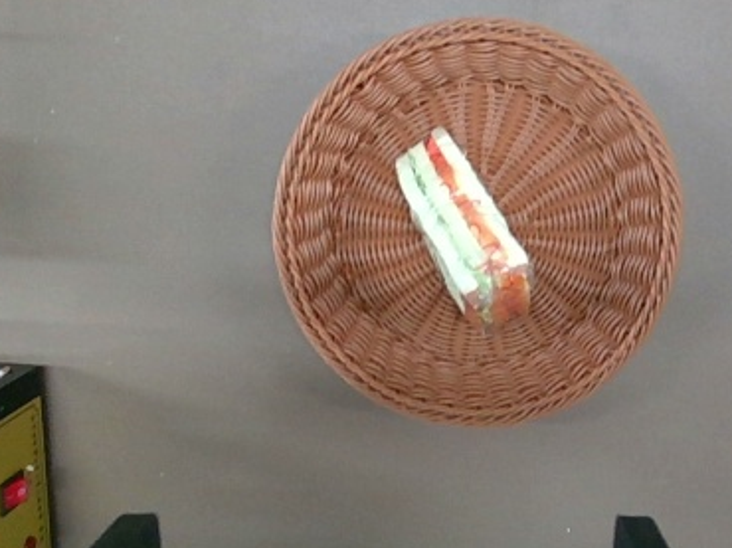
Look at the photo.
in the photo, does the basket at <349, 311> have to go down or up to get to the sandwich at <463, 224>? Up.
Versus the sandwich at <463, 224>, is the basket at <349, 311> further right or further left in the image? Left.
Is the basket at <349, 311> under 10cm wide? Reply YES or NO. NO.
